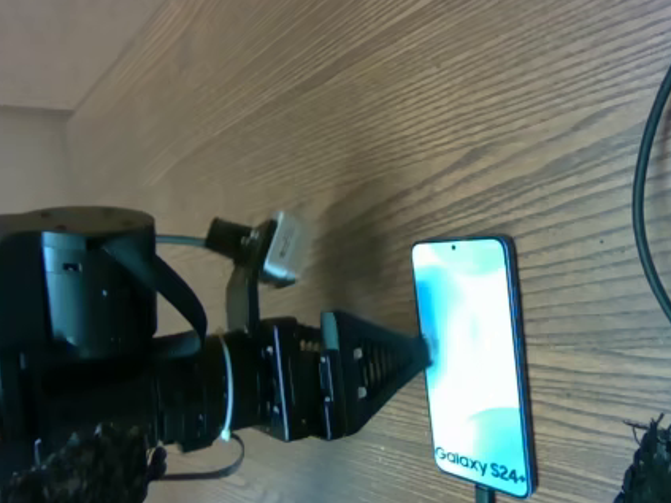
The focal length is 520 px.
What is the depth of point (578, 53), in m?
0.255
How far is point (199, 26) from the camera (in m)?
0.514
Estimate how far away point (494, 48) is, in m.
0.287
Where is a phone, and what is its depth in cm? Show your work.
Location: (465, 267)
Edge pixels: (461, 238), (489, 486)
Span in pixels = √((489 − 461)² + (486 − 238)²) = 250 px
Physical span ≈ 15.6 cm
Distance from the camera = focal length × physical span ÷ span in pixels = 520 × 15.6 ÷ 250 = 32.4 cm
